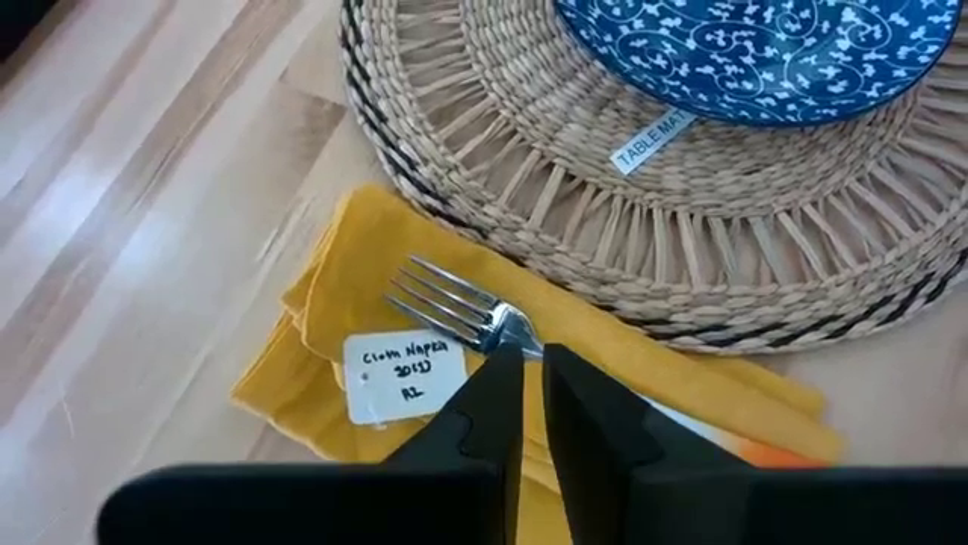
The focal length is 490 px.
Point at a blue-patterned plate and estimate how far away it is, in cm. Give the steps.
Location: (778, 62)
Endpoints: (604, 62), (933, 62)
Span in pixels = 933 − 604 = 329 px
True span ≈ 15.2 cm
Depth = focal length × true span ÷ span in pixels = 490 × 15.2 ÷ 329 = 22.6 cm
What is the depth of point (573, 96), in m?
0.248
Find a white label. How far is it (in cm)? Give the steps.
Location: (404, 368)
Endpoints: (345, 381), (464, 371)
Span in pixels = √((464 − 345)² + (381 − 371)²) = 119 px
True span ≈ 4.7 cm
Depth = focal length × true span ÷ span in pixels = 490 × 4.7 ÷ 119 = 19.4 cm
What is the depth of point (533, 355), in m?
0.205
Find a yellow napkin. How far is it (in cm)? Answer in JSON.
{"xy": [723, 391], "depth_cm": 20.0}
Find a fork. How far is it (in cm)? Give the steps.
Location: (469, 315)
Endpoints: (456, 338), (482, 289)
Span in pixels = √((482 − 456)² + (338 − 289)²) = 55 px
True span ≈ 2.3 cm
Depth = focal length × true span ÷ span in pixels = 490 × 2.3 ÷ 55 = 20.5 cm
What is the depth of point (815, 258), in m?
0.219
